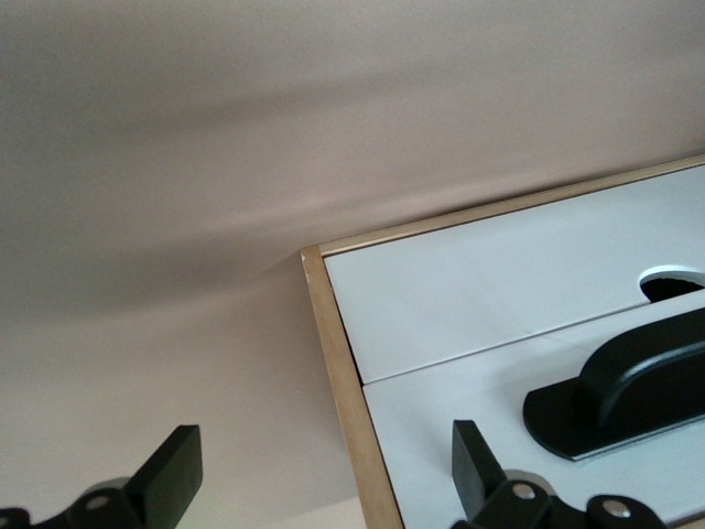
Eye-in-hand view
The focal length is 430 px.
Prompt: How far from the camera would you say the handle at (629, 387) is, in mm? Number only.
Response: 165

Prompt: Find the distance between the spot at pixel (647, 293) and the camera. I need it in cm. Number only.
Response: 22.4

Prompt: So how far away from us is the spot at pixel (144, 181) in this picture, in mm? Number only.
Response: 224

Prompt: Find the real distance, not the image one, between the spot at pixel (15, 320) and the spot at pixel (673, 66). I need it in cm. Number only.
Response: 43.0

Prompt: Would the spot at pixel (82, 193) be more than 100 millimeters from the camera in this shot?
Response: Yep

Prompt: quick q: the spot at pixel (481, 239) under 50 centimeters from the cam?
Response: Yep

